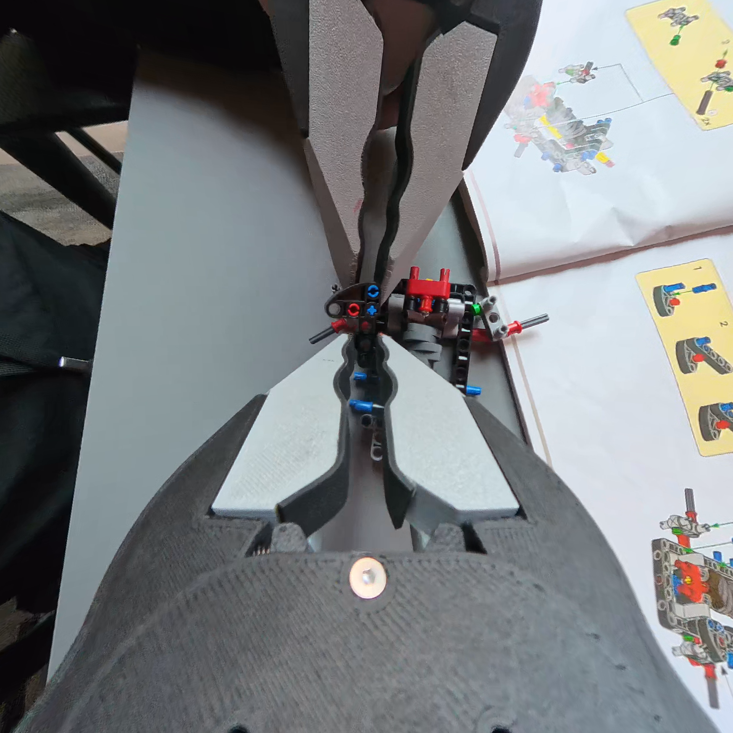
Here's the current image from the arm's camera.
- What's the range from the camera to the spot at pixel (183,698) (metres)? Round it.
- 0.04 metres
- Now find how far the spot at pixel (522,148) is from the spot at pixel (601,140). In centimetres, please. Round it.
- 4 centimetres
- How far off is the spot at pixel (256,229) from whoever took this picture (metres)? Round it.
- 0.21 metres
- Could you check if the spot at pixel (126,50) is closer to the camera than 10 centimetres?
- No
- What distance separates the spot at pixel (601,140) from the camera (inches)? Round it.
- 7 inches
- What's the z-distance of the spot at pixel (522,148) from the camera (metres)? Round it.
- 0.19 metres
